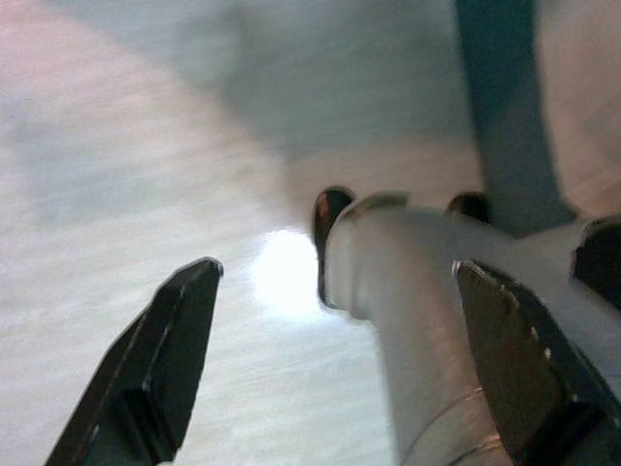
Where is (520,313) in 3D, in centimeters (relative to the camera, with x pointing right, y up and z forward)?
(4.3, -1.7, 8.0)

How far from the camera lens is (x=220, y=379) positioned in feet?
2.00

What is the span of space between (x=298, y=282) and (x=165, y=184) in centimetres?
23.8

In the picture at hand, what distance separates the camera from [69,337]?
581mm

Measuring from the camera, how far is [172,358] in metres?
0.08

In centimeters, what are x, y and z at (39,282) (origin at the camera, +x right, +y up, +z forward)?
(-39.5, -7.2, 56.6)

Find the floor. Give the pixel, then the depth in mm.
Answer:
(116, 175), 559 mm

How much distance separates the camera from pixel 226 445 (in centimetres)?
63.3

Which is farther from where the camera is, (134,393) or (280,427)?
(280,427)

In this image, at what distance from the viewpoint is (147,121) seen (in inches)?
22.01

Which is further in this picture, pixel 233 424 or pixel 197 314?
pixel 233 424

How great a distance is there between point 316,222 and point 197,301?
494mm

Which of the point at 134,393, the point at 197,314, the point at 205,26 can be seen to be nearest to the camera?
the point at 134,393

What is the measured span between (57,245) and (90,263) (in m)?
0.05

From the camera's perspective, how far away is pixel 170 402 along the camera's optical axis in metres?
0.07

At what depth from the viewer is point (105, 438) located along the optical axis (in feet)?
0.21

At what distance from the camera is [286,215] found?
22.72 inches

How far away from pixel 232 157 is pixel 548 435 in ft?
1.76
